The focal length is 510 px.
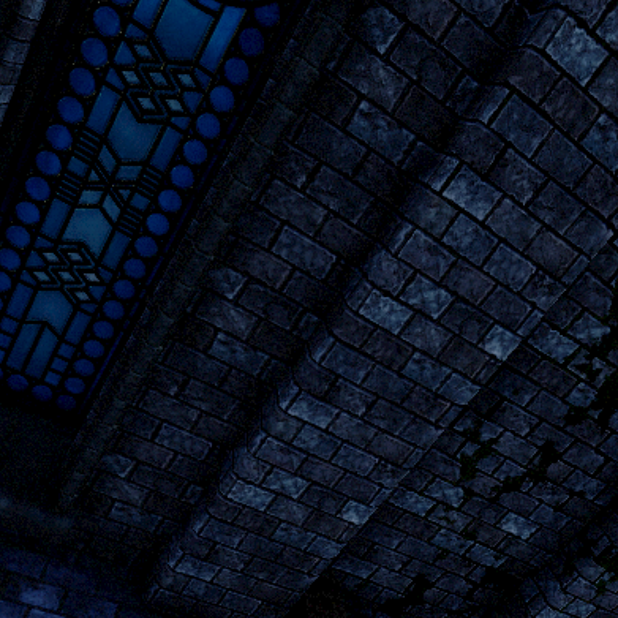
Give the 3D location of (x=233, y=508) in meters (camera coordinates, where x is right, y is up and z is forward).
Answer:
(-0.50, -1.31, 3.22)

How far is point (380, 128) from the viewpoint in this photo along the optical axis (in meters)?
2.71

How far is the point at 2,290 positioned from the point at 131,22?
1790mm

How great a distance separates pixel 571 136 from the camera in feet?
8.34

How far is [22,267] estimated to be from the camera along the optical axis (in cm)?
323

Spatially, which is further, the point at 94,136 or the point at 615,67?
the point at 94,136

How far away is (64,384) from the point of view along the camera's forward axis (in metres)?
3.57

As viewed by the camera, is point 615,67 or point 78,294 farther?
point 78,294

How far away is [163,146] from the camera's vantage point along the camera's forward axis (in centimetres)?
306

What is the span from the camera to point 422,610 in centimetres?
426

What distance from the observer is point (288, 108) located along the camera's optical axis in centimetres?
237

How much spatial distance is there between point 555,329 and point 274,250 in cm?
191

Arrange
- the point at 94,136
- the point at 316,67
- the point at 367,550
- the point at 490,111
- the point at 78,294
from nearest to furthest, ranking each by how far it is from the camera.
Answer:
1. the point at 316,67
2. the point at 490,111
3. the point at 94,136
4. the point at 78,294
5. the point at 367,550

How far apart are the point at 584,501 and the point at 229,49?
13.5ft

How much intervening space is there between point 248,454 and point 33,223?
1926 mm

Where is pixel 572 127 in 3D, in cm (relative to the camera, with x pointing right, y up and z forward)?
(128, 87, 253)

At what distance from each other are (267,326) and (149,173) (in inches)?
45.5

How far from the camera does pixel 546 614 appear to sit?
13.1 ft

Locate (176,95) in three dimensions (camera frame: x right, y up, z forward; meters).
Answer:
(-0.75, 1.19, 2.96)

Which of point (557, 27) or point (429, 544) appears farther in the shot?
point (429, 544)

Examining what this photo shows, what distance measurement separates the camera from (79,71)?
2.87m

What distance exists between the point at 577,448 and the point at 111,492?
3.40m

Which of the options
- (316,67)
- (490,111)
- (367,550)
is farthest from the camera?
(367,550)
